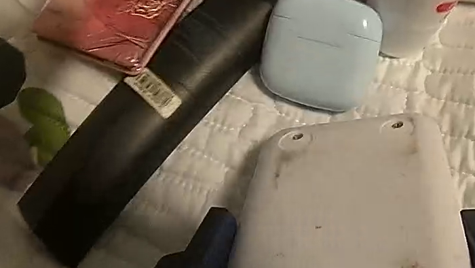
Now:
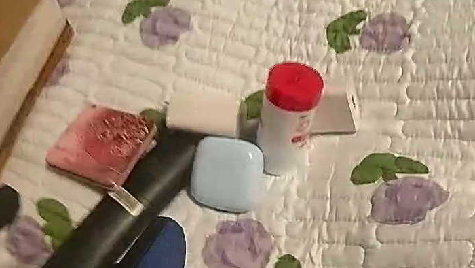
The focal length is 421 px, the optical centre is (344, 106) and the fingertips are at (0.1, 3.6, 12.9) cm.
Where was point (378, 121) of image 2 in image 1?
out of view
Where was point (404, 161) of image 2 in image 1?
out of view
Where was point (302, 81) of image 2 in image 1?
out of view
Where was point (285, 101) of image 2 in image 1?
out of view
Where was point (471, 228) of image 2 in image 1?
out of view
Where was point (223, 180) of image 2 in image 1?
[315, 60]
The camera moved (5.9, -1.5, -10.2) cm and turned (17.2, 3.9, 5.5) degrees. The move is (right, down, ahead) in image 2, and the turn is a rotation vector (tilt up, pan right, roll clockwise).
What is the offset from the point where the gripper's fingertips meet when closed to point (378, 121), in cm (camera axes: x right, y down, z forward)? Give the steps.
In image 1: out of view, so can't triangulate
Estimated depth ≈ 31.2 cm
Right of the camera = (x - centre x) × depth / focal length = (378 - 344) × 31.2 / 421 = 2.5 cm
Down from the camera = (y - centre y) × depth / focal length = (121 - 106) × 31.2 / 421 = 1.1 cm
Offset = (right, down, depth) - fingertips = (2.5, 1.1, 31.2) - (0.1, 3.6, 12.9) = (2.4, -2.5, 18.3) cm
If I closed now, would that point be between the fingertips? no
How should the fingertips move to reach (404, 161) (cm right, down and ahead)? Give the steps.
In image 1: out of view, so can't triangulate
Estimated depth ≈ 28.4 cm
Right of the camera = (x - centre x) × depth / focal length = (404 - 344) × 28.4 / 421 = 4.0 cm
Down from the camera = (y - centre y) × depth / focal length = (161 - 106) × 28.4 / 421 = 3.7 cm
Offset = (right, down, depth) - fingertips = (4.0, 3.7, 28.4) - (0.1, 3.6, 12.9) = (3.9, 0.1, 15.5) cm
If I closed now, would that point be between the fingertips? no
